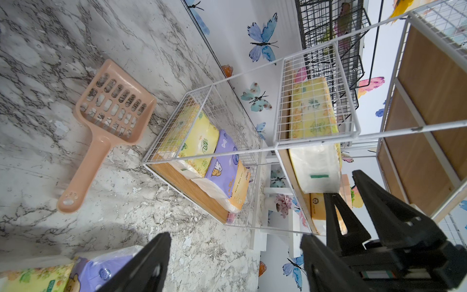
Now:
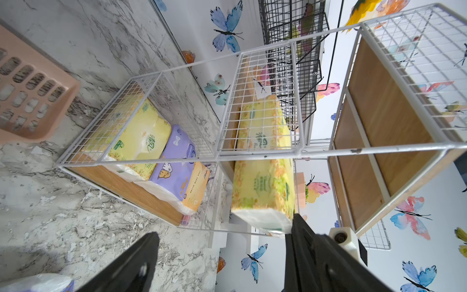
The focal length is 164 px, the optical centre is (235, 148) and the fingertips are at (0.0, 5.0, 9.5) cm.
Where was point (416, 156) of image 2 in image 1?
out of view
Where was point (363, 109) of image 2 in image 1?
[419, 97]
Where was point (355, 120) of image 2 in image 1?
[410, 109]
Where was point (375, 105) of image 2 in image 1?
[433, 91]
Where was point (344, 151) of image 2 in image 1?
[402, 130]
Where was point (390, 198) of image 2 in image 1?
[461, 182]
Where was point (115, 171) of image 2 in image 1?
[179, 169]
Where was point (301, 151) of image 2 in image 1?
[356, 136]
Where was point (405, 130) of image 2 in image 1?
out of view
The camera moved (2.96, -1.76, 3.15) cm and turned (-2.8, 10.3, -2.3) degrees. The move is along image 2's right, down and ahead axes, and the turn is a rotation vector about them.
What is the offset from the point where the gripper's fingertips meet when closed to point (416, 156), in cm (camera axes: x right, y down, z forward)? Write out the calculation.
In image 1: out of view, so can't triangulate
Depth by eye ≈ 14.1 cm
Right of the camera = (x - centre x) × depth / focal length = (416 - 235) × 14.1 / 164 = 15.6 cm
Down from the camera = (y - centre y) × depth / focal length = (156 - 148) × 14.1 / 164 = 0.7 cm
Offset = (right, down, depth) - fingertips = (15.6, 0.7, 14.1) - (0.0, 5.0, 9.5) = (15.6, -4.3, 4.6) cm
Between the fingers? no
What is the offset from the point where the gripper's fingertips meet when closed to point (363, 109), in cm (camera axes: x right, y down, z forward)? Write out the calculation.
In image 1: (419, 97)
Lens distortion: small
With the camera's turn undone = (419, 97) rotated by (2.8, -10.3, 2.3) degrees = (367, 103)
Disparity in y = 103 - 109 = -6 px, too small to triangulate
Depth by eye ≈ 23.1 cm
Right of the camera ≈ 18.1 cm
Down from the camera ≈ -5.3 cm
Offset = (right, down, depth) - fingertips = (18.1, -5.3, 23.1) - (0.0, 5.0, 9.5) = (18.1, -10.3, 13.6) cm
Between the fingers? no
